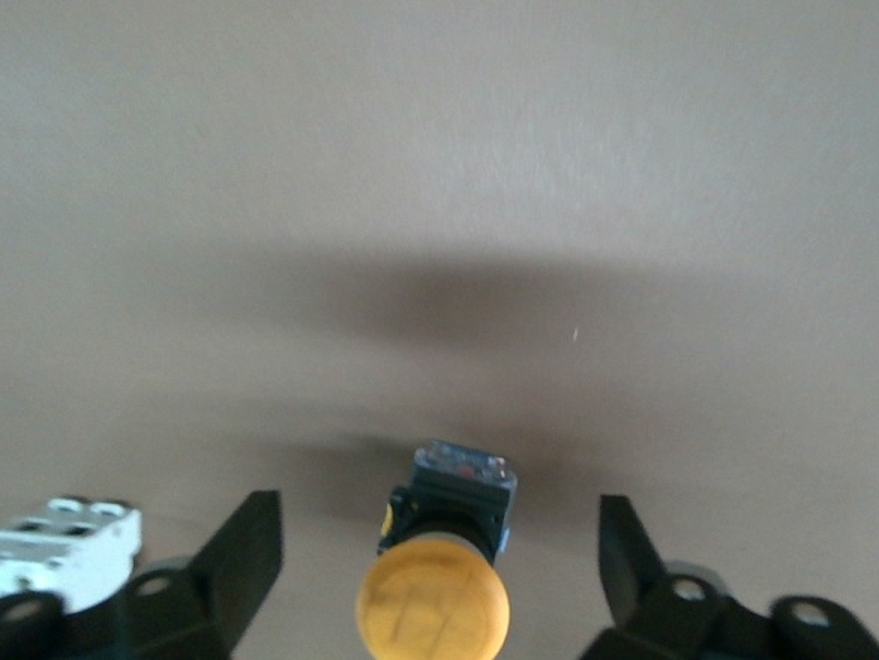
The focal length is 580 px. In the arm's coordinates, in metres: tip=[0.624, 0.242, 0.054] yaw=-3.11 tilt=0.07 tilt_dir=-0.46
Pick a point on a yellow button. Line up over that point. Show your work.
Yellow button: at (443, 575)
Going straight down, the gripper lands at: (445, 513)
Gap right in the image ~ 0.002 m
Gap up in the image ~ -0.006 m
Image right, in the arm's axes = (cos(yaw), sin(yaw)) = (cos(-3.11), sin(-3.11)) = (-1.000, -0.032)
Image up, in the arm's axes = (-sin(yaw), cos(yaw)) = (0.032, -1.000)
Move = gap right * image right + gap up * image up = 0.002 * (-1.000, -0.032) + (-0.006) * (0.032, -1.000) = (-0.002, 0.006) m
Goal = tip + move = (0.624, 0.242) + (-0.002, 0.006) = (0.622, 0.248) m
Length of the move = sqrt((-0.002)**2 + 0.006**2) = 0.006 m
Lined up already (within 0.02 m)? 0.006 < 0.02, so yes
